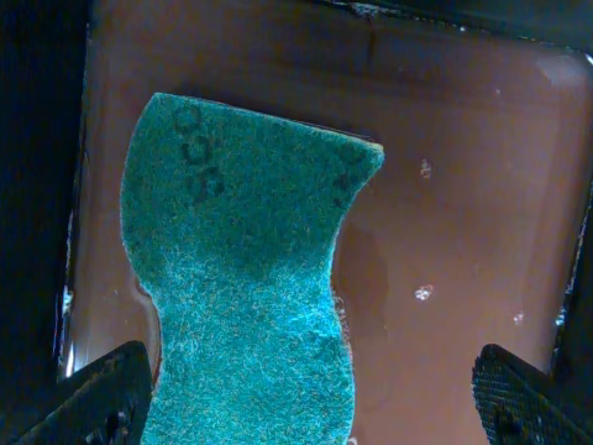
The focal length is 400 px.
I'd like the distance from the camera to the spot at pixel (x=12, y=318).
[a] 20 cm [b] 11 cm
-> b
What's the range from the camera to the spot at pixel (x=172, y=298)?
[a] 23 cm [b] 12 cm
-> b
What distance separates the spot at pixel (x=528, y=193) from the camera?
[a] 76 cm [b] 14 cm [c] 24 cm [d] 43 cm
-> b
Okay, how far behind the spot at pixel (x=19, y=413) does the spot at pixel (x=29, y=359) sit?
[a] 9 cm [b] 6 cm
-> b
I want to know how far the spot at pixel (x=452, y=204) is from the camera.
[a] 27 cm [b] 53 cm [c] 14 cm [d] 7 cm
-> c
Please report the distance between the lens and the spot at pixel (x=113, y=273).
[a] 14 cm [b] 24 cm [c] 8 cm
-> a
